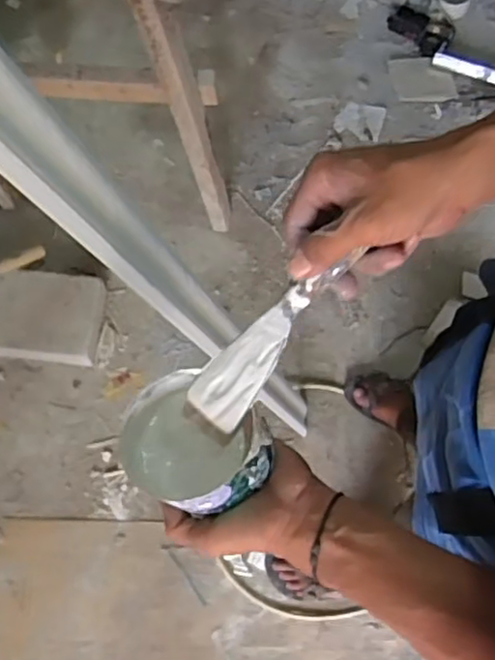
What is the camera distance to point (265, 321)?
18.76 inches

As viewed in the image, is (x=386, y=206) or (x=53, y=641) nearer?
(x=386, y=206)

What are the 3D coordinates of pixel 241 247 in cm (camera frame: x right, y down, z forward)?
(-1.6, -21.1, 166.0)

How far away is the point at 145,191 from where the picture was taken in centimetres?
174.2

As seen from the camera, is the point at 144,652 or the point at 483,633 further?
the point at 144,652

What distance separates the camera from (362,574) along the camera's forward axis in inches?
18.35

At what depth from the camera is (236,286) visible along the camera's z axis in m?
1.616

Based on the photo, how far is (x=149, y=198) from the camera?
1.740 metres

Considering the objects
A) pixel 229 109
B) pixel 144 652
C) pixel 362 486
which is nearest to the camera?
pixel 144 652

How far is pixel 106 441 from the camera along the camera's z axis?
1479 mm

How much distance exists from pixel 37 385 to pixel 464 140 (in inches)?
51.62

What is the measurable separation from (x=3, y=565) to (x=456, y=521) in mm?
1173

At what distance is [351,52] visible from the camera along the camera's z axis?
1.874 metres

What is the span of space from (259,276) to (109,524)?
0.685 metres

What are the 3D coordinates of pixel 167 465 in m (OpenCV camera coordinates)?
(-0.062, 0.105, 0.502)

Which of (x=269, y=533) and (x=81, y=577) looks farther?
(x=81, y=577)

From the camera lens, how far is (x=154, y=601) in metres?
1.357

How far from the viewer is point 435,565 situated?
455 millimetres

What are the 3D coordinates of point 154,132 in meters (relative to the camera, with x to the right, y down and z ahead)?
(-0.262, -0.555, 1.821)

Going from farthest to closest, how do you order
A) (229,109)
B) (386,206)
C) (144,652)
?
(229,109)
(144,652)
(386,206)

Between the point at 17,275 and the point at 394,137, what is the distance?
3.617 ft

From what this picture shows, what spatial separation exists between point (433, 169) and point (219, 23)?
1.688m

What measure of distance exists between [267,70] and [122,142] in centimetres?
44.8
